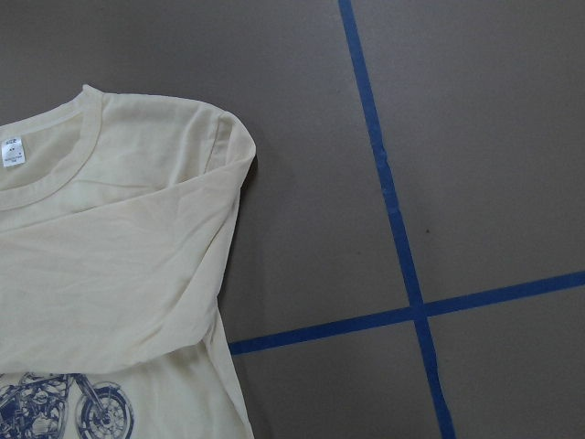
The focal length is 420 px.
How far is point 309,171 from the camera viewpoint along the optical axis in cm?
34.1

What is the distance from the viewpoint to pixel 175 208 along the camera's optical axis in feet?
1.121

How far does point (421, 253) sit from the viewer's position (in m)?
0.320

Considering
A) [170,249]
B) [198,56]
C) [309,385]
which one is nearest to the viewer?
[309,385]

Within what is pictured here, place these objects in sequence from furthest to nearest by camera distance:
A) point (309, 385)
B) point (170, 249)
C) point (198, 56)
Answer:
point (198, 56) > point (170, 249) > point (309, 385)

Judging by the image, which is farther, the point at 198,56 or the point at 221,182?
the point at 198,56

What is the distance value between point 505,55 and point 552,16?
0.048 meters

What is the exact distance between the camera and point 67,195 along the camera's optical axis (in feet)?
1.209

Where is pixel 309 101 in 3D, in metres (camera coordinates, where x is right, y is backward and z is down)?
(0.013, -0.348, -0.096)

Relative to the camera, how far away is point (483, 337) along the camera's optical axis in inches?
12.05

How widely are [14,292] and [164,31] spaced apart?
262mm

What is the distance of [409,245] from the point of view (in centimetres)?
32.2

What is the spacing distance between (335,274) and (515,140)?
171 mm

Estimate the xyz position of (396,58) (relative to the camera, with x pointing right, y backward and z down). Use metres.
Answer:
(0.083, -0.342, -0.129)

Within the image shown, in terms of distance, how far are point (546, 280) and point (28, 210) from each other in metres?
0.425

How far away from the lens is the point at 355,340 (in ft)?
1.046

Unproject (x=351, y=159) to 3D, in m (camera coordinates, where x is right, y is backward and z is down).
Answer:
(0.046, -0.337, -0.047)

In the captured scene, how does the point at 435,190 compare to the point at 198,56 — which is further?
the point at 198,56

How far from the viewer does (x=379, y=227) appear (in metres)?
0.327

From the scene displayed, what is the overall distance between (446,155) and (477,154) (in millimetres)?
23

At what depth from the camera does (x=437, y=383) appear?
30.7cm

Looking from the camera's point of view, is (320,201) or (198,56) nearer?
(320,201)

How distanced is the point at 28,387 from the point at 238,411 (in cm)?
18.4
